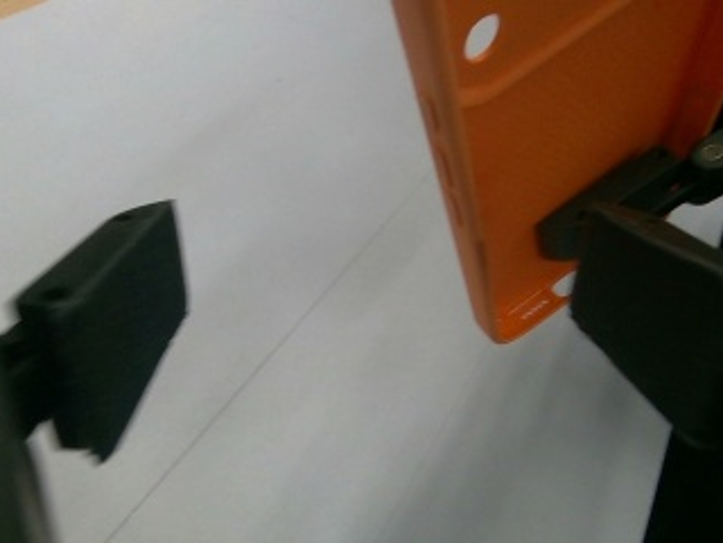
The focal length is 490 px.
I need to know if the case located at (568, 145) is closer than 30 centimetres to the camera. True or false?
true

Where along the depth axis is the point at (412, 148), counting from the camera?
Somewhere near 35.2 centimetres.

Checking: how far is the point at (615, 415) from my camera right now?
Maybe 27.8 centimetres.

Estimate, in the real 3D scene, the distance from the point at (615, 415) to the case located at (568, 145).
Straight line: 21.3 centimetres.

distance from camera to the point at (46, 80)?
Approximately 31.2 centimetres.

For the point at (710, 417) and the point at (507, 222), whose distance to the camera is larger?
The point at (507, 222) is more distant.

Say the depth of the point at (396, 213).
Its depth is about 31.8 centimetres.

the camera and the point at (21, 193) less than 59 centimetres apart? True or false?
true

